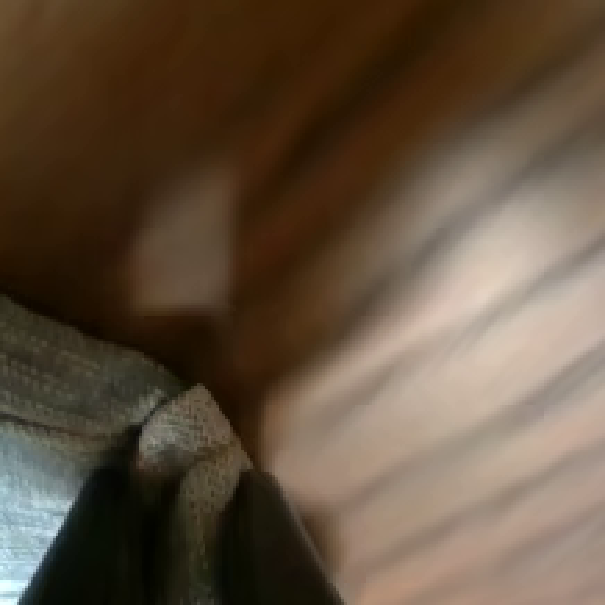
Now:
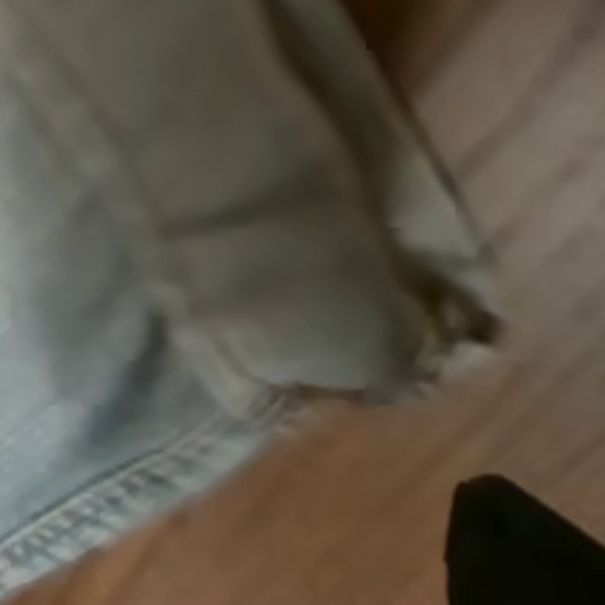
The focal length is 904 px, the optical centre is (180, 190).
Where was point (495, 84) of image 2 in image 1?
out of view
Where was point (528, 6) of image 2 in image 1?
out of view
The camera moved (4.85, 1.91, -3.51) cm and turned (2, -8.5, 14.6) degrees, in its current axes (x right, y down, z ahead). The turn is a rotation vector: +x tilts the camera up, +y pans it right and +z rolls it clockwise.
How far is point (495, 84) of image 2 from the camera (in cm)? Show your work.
In image 1: out of view, so can't triangulate
Depth by eye ≈ 11.1 cm
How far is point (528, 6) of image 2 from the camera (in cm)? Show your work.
In image 1: out of view, so can't triangulate
Depth by eye ≈ 10.5 cm
